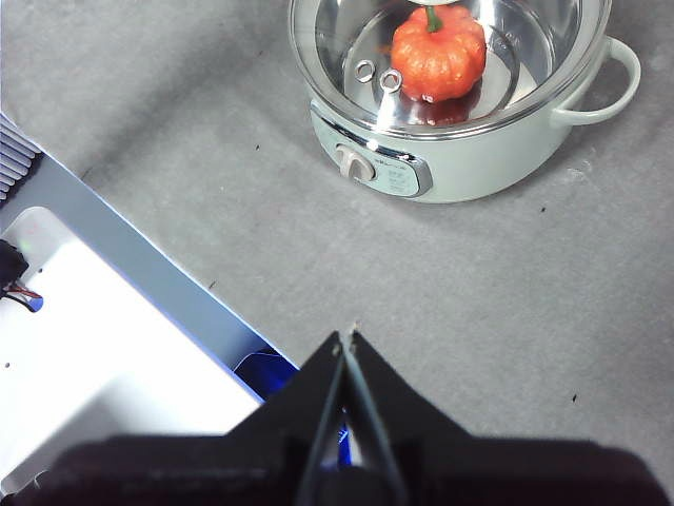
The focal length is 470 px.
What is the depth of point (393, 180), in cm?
39.9
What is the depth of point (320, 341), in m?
0.44
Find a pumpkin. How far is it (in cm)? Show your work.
Location: (439, 55)
Edges: (390, 54), (484, 54)
Span in pixels = 484 − 390 = 94 px
True span ≈ 7.9 cm
Depth = focal length × true span / span in pixels = 470 × 7.9 / 94 = 39.5 cm
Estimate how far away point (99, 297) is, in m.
0.49
